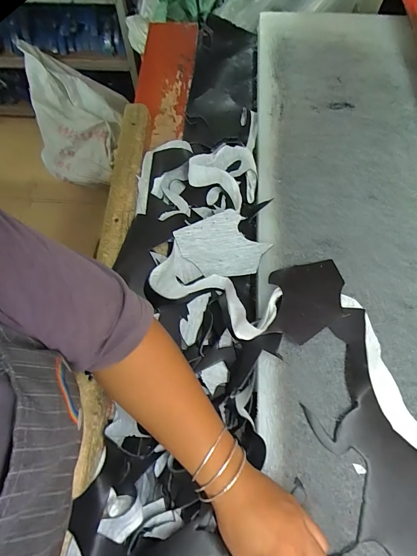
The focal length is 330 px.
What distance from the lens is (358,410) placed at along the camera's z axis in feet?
1.297

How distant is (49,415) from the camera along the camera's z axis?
0.229 metres

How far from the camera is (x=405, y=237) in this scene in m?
0.497

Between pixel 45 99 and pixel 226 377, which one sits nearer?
pixel 226 377

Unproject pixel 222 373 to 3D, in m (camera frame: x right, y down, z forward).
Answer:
(0.018, 0.128, 0.439)

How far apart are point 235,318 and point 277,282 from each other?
8.8 centimetres

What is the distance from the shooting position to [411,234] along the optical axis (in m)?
0.499

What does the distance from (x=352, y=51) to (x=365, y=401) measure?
25.71 inches

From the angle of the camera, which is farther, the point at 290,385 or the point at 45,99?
the point at 45,99

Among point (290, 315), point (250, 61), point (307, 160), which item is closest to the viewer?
point (290, 315)

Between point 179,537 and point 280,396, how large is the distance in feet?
0.620

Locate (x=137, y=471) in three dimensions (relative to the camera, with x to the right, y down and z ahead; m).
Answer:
(-0.086, 0.232, 0.394)

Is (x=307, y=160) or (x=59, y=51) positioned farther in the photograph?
(x=59, y=51)

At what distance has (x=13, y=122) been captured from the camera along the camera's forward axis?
1624mm

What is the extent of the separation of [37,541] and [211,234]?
1.286 feet

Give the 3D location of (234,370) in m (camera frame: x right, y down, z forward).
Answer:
(0.035, 0.124, 0.438)

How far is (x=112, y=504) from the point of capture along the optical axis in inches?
14.86

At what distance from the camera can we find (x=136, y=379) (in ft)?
1.092

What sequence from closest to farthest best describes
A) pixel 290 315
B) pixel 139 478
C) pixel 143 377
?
pixel 143 377, pixel 139 478, pixel 290 315

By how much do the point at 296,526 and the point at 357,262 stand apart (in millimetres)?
340

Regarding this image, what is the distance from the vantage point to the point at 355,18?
0.676m

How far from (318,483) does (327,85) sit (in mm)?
664

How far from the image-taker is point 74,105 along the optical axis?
4.597 feet
